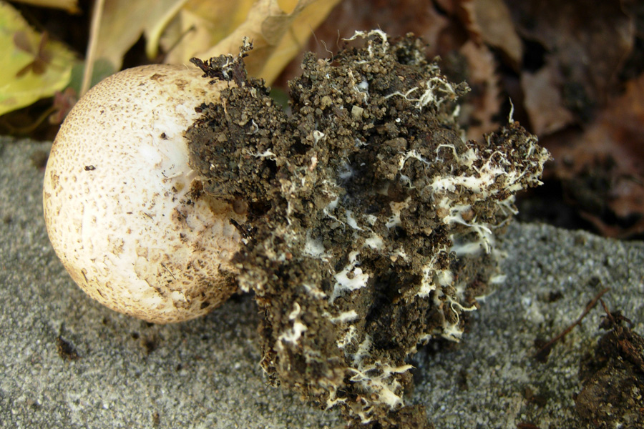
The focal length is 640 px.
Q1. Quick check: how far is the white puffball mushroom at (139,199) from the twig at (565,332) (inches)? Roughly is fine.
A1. 3

